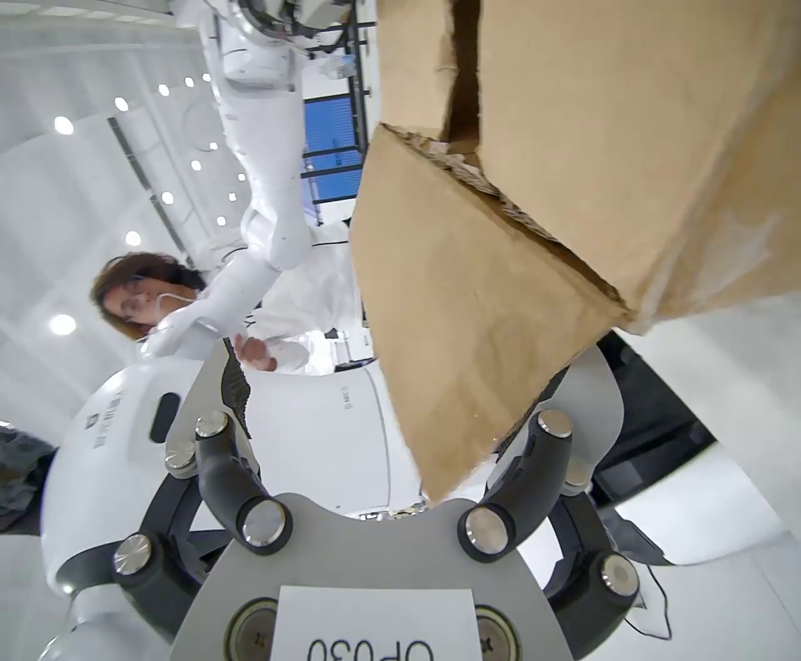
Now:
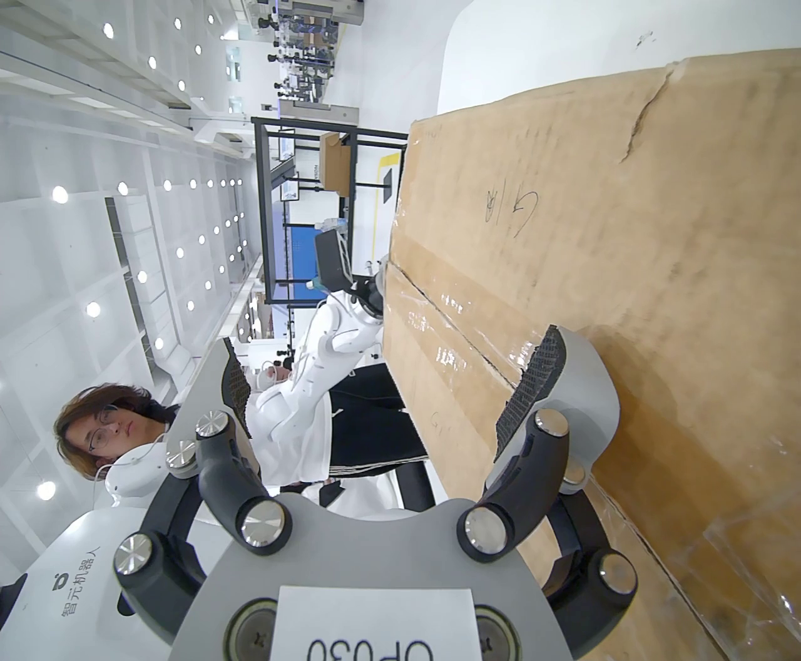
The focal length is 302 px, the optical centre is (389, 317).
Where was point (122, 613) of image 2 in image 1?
[155, 443]
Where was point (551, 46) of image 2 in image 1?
out of view
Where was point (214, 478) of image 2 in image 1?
on the gripper
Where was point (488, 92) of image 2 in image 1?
out of view
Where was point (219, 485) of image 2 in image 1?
on the gripper
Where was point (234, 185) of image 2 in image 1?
hidden
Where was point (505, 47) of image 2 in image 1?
out of view
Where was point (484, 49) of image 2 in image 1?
out of view
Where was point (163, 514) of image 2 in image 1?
on the gripper
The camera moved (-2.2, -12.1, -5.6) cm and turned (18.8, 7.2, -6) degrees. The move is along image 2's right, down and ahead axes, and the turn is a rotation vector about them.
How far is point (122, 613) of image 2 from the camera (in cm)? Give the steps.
Match in image 1: (155, 443)
Lens distortion: too large to triangulate
Depth ≈ 28.3 cm
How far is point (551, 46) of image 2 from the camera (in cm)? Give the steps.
Match in image 1: out of view, so can't triangulate
Depth ≈ 28.9 cm
